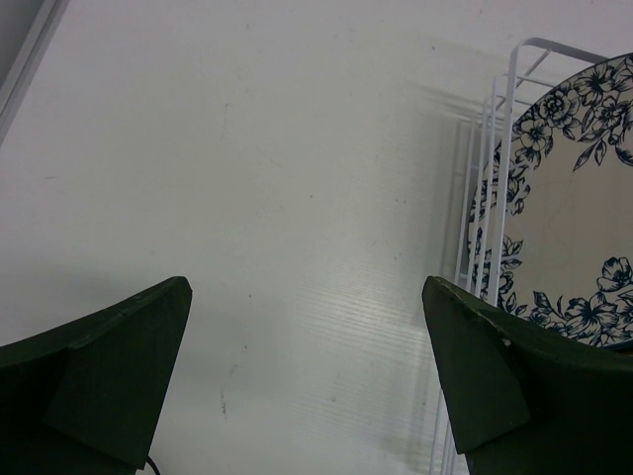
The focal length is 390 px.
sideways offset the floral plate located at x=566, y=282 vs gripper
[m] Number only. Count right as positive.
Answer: +0.185
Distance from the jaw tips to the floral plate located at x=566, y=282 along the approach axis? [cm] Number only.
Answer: 7.2
